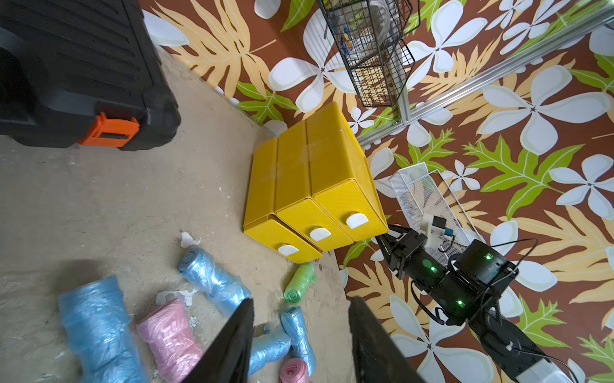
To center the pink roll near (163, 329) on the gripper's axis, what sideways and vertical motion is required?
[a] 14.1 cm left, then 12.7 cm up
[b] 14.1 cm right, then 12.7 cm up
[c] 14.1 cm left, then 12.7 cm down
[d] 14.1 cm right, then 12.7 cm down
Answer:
c
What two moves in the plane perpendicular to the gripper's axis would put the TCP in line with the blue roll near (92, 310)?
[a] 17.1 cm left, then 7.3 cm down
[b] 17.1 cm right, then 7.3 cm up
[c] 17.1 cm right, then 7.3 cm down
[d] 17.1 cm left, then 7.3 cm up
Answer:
a
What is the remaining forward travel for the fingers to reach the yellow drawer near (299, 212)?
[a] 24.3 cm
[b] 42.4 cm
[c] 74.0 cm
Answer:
a
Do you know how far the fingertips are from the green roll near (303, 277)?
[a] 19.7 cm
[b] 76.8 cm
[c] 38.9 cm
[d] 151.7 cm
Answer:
c
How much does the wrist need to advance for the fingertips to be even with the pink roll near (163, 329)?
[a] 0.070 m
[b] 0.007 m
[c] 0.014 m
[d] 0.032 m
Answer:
a
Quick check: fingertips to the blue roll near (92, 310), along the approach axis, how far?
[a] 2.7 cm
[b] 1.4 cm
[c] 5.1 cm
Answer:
c
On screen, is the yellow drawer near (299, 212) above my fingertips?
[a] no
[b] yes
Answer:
b
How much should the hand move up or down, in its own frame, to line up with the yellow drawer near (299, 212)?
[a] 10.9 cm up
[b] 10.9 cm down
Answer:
b
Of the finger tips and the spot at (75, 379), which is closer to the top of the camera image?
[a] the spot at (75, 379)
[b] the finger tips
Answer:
b
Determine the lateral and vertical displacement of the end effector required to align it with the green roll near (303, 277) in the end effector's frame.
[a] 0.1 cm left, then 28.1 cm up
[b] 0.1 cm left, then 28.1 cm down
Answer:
b
